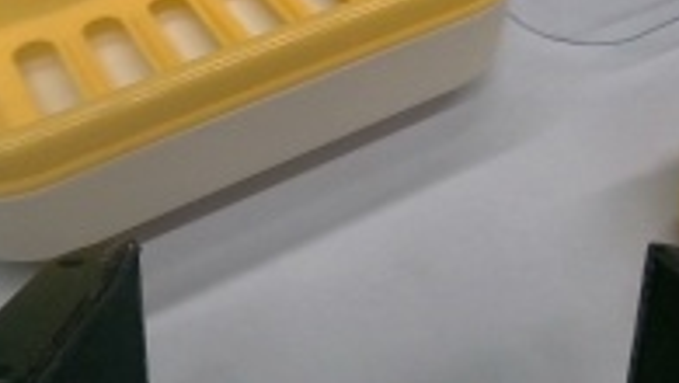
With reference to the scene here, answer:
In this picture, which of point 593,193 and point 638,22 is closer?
point 593,193

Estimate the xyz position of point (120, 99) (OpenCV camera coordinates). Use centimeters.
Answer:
(-3.8, -1.6, 13.1)

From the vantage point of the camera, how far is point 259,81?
0.464 ft

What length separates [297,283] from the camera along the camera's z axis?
0.149 m

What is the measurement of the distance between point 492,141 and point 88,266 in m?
0.108

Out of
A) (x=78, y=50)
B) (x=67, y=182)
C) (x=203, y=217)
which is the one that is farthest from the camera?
(x=78, y=50)

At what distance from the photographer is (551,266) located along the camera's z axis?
15.0 cm

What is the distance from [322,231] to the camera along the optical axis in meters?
0.157

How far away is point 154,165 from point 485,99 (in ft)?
0.271

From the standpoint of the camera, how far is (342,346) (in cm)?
13.9

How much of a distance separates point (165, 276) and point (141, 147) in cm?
2.9

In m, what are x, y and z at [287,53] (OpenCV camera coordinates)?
(-0.010, -0.025, 0.141)

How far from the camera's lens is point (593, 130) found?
17.5 cm

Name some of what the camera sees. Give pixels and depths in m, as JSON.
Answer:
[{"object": "yellow soap dish", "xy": [172, 22], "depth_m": 0.195}]

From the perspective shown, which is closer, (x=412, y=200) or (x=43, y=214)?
(x=43, y=214)

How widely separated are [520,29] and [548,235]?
0.219ft

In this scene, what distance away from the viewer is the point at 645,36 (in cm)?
19.6

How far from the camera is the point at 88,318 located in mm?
78
